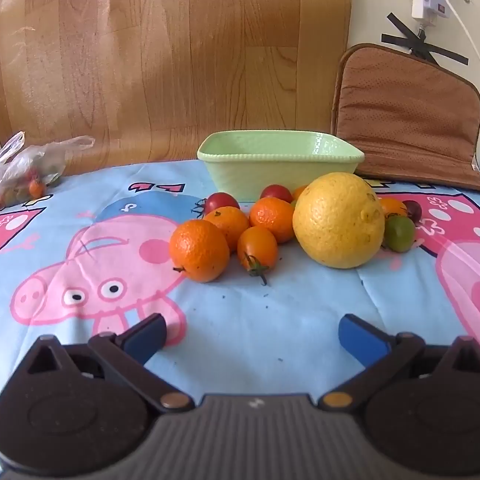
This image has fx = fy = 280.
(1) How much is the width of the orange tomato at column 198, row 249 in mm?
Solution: Looks like 39 mm.
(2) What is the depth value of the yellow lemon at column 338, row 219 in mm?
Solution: 160 mm, roughly.
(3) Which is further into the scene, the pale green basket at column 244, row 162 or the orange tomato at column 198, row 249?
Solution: The pale green basket sits farther back.
